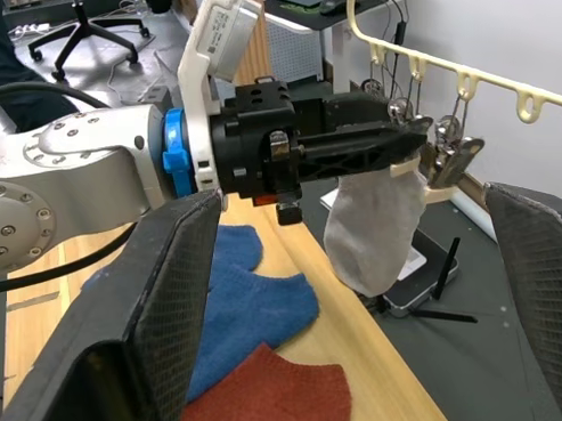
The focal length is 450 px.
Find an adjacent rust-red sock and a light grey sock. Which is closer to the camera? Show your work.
Adjacent rust-red sock: at (269, 394), depth ≈ 34.4 cm
Light grey sock: at (376, 211), depth ≈ 28.7 cm
Depths: 28.7 < 34.4
Closer: light grey sock
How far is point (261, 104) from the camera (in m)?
0.224
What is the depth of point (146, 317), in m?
0.062
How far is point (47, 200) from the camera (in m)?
0.202
